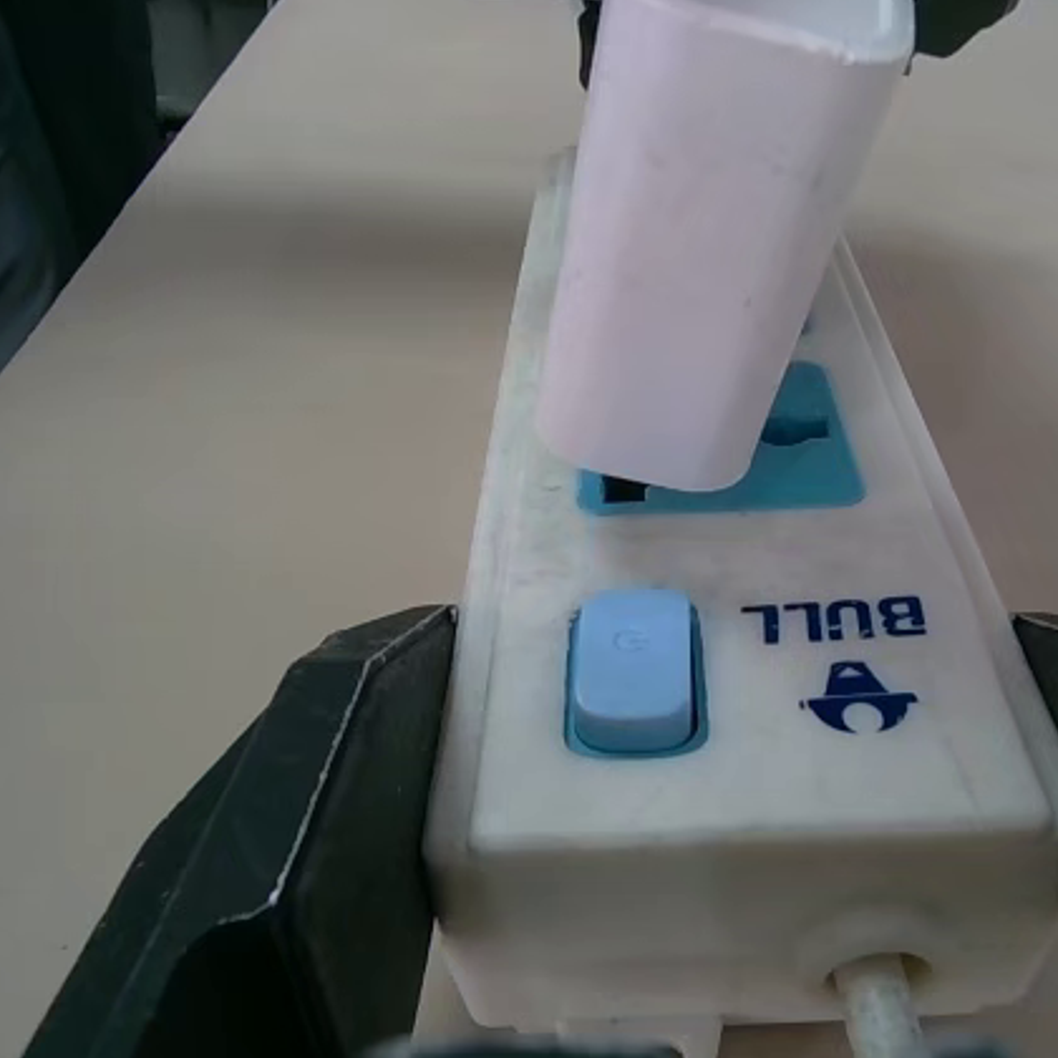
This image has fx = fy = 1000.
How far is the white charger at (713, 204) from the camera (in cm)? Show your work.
Real span ≈ 2.3 cm
Opposite edges: (572, 181), (840, 226)
Span in pixels = √((840 - 572)² + (226 - 181)²) = 272 px
Depth = focal length · real span / span in pixels = 1000 · 2.3 / 272 = 8.5 cm
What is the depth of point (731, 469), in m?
0.10
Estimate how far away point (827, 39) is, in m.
0.07
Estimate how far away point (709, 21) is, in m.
0.07
